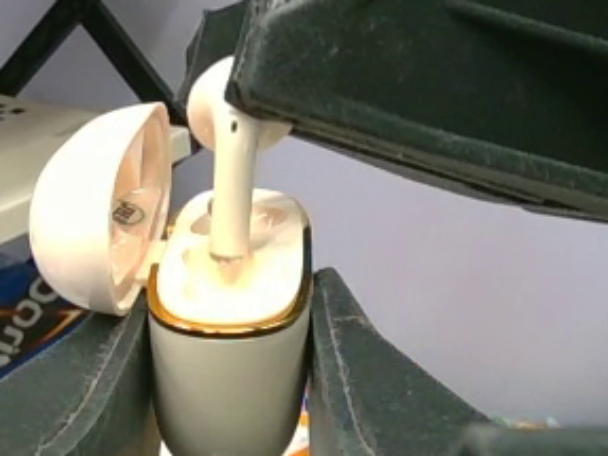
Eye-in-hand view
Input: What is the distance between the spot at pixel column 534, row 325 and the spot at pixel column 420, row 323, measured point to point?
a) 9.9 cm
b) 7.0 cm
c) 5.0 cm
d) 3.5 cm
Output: a
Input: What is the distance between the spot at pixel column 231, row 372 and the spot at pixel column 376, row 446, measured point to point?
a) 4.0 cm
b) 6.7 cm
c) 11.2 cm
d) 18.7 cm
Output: a
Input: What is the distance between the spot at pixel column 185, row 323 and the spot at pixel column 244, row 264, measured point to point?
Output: 1.4 cm.
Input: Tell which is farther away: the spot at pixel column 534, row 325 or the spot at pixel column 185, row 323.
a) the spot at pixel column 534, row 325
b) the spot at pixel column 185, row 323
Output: a
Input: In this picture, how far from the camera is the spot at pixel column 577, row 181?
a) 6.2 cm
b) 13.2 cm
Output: b
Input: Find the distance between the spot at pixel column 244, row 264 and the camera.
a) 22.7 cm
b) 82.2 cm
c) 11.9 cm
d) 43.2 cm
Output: c
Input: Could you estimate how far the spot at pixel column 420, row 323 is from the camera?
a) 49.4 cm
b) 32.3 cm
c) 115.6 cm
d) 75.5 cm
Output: d
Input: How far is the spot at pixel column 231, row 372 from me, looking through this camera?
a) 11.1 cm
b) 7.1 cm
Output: a
